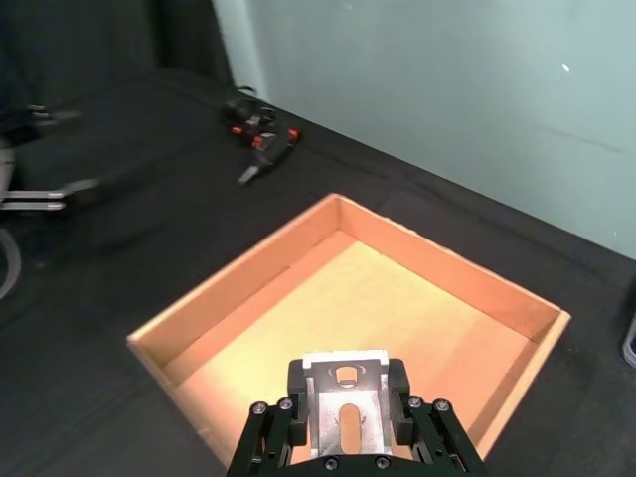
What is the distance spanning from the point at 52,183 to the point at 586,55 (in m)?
0.680

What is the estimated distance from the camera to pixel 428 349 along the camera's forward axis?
276 millimetres

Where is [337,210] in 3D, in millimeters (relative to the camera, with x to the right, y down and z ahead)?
(18, -26, 350)

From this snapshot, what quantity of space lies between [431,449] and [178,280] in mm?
271

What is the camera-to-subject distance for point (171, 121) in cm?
56.3

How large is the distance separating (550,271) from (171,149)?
0.446 meters

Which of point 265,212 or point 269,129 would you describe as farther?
point 269,129

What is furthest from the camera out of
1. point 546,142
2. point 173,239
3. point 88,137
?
point 546,142

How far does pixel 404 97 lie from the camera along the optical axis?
735 mm

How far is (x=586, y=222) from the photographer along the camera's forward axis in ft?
1.979

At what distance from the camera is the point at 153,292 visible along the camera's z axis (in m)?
0.331

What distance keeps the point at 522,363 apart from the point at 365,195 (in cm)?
21.5

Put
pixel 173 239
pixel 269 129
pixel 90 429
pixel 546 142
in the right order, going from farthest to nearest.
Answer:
pixel 546 142 > pixel 269 129 > pixel 173 239 > pixel 90 429

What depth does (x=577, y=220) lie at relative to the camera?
61.2 centimetres

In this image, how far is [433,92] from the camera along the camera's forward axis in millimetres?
684

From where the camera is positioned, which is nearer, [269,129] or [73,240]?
[73,240]

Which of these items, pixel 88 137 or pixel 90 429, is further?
pixel 88 137

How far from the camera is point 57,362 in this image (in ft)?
0.944

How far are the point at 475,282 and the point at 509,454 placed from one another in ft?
0.369

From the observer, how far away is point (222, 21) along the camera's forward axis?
0.880 m

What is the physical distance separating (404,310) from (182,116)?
0.446 metres

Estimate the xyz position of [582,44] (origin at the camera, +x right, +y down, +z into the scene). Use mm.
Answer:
(336, -247, 491)

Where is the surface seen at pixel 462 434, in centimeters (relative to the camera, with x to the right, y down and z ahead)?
(4.6, 6.1, 12.2)
